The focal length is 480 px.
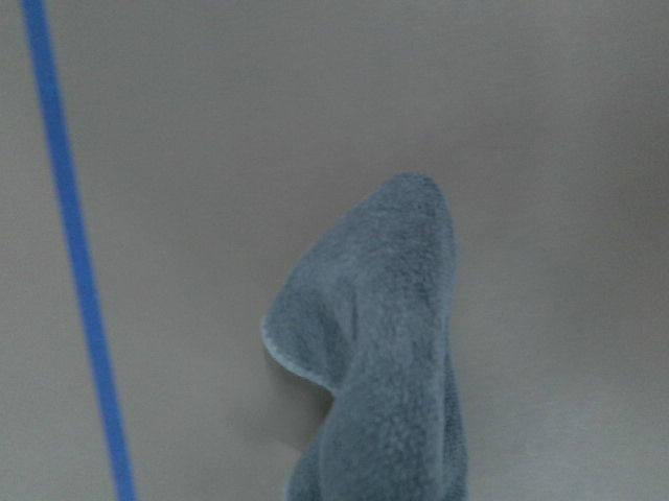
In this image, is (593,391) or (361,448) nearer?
(361,448)

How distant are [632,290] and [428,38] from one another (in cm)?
13.4

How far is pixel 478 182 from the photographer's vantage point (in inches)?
7.74

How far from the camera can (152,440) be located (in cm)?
23.0

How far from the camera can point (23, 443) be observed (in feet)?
0.771

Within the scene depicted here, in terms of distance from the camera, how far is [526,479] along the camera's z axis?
0.724 feet

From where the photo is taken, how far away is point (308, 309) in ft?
0.605

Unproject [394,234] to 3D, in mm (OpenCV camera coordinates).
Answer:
(19, -5, 160)

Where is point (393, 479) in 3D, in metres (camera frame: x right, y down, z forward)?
(0.013, 0.054, 0.112)

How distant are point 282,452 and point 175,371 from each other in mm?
63

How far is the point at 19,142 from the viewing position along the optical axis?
20.7cm

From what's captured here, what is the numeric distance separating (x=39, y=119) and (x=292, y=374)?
0.507 ft

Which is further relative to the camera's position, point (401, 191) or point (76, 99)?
point (76, 99)

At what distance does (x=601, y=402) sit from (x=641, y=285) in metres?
0.055

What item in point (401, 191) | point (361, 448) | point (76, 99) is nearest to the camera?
point (361, 448)

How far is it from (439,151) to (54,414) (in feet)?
0.708

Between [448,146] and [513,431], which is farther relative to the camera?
[513,431]

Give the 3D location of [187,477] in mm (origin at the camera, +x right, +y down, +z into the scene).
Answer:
(-71, 110, 232)

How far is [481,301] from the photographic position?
0.677ft

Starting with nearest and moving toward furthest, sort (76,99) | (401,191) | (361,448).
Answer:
(361,448), (401,191), (76,99)

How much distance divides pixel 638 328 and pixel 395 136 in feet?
0.431

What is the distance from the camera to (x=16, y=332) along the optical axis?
22.4cm

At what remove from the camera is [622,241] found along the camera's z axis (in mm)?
198
